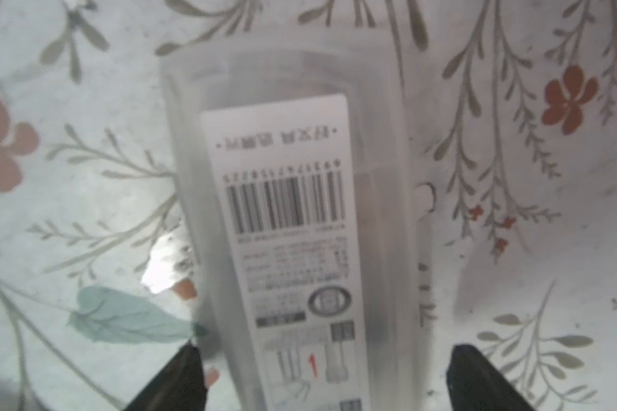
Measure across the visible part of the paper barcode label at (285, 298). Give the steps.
Real size ≈ 3.0 cm
Endpoints: (244, 304), (360, 289)
Size in the image = √((360 - 244)² + (304 - 289)²) = 117 px
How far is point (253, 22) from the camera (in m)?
0.072
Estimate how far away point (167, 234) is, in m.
0.084
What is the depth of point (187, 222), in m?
0.084
